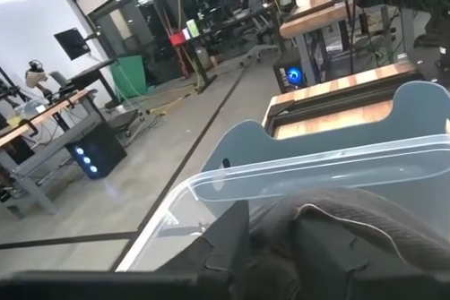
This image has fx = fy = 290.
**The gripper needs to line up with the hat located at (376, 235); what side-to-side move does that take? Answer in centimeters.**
right 3.1 cm

